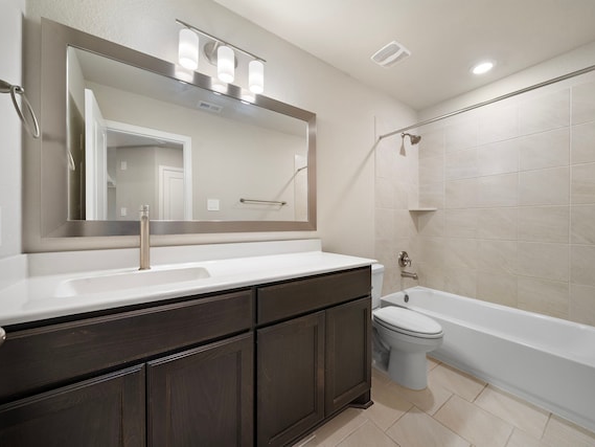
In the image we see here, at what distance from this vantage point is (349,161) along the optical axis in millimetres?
1998

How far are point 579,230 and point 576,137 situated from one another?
67 cm

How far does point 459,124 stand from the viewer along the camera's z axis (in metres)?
2.24

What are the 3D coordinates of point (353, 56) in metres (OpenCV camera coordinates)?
(0.43, -1.26, 1.77)

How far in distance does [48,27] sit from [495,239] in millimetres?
3082

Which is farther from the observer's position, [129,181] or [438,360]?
[438,360]

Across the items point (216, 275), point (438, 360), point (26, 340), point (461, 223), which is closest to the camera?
point (26, 340)

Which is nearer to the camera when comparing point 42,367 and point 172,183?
point 42,367

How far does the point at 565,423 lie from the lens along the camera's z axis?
120 centimetres

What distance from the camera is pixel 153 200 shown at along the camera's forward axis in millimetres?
1233

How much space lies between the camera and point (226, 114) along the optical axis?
1.45 meters

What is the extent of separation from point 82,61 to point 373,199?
2.03 metres

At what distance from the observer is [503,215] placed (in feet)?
6.46

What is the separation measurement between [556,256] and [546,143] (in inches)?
34.3

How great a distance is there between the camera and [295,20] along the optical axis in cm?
149

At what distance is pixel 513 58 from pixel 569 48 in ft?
1.10

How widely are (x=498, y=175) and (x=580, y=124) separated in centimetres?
56

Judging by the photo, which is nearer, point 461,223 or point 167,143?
point 167,143

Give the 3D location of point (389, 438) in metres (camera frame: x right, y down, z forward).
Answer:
(0.46, 1.07, 1.17)

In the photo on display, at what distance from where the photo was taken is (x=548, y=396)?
50.6 inches

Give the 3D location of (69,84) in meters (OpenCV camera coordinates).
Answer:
(-0.96, -0.59, 1.06)

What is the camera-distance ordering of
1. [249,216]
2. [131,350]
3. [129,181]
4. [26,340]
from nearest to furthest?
[26,340] → [131,350] → [129,181] → [249,216]

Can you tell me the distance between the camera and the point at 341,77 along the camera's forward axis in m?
1.95
